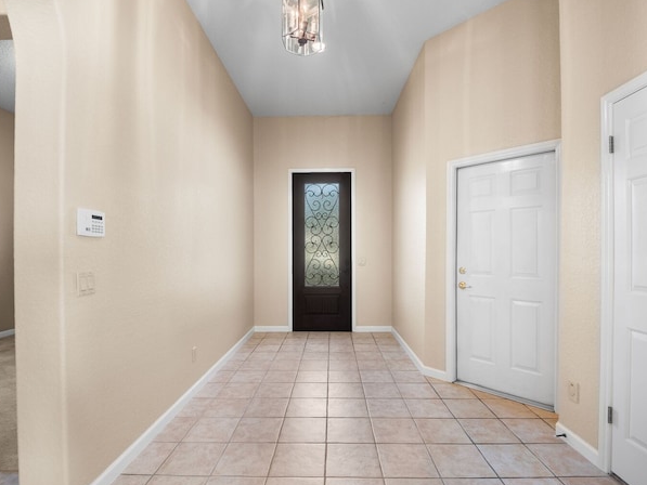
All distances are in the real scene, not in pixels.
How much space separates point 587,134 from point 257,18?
2690 mm

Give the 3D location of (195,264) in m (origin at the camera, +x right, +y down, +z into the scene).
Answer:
(-1.09, 0.19, 2.97)

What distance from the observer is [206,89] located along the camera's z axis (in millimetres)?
3310

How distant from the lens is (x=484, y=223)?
296 cm

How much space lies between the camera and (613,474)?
1806mm

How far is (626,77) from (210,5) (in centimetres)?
293

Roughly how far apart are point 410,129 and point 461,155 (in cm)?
107

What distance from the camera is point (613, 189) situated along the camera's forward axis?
182 cm

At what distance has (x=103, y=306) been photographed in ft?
5.83

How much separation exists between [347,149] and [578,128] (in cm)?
333

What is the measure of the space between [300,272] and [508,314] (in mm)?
2986

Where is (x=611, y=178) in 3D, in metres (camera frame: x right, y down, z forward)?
(1.55, -0.35, 1.84)

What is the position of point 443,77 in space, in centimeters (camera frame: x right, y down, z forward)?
(112, -153, 321)

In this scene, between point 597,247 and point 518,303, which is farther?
point 518,303

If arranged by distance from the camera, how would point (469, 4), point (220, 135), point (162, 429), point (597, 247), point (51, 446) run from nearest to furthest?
point (51, 446) → point (597, 247) → point (162, 429) → point (469, 4) → point (220, 135)

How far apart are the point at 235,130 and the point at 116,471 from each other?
11.6 ft

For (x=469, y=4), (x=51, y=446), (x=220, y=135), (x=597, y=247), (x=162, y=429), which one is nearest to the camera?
(x=51, y=446)

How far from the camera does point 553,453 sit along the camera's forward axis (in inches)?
79.9

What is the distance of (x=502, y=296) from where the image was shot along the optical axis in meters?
2.84

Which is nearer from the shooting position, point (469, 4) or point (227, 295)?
point (469, 4)

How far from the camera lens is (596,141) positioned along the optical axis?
194 centimetres

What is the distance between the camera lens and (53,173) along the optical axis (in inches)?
59.6
